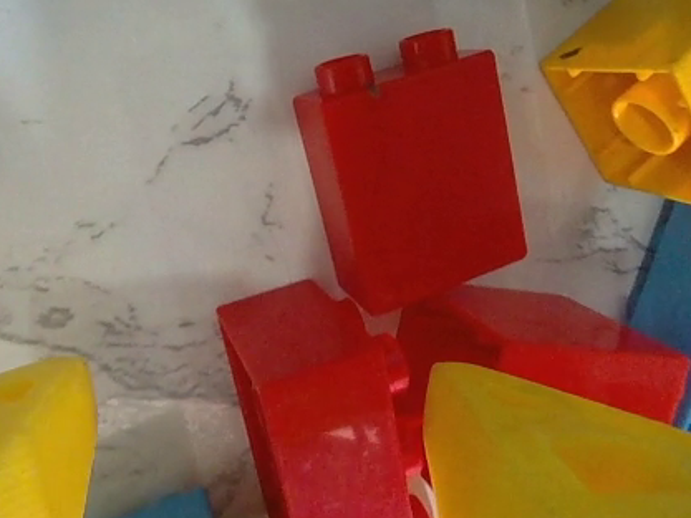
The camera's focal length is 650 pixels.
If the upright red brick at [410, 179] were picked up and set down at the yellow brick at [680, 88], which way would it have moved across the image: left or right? right
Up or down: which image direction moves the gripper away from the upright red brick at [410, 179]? down
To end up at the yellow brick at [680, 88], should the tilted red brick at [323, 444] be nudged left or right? right
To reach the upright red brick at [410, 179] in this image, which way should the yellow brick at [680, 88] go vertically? down
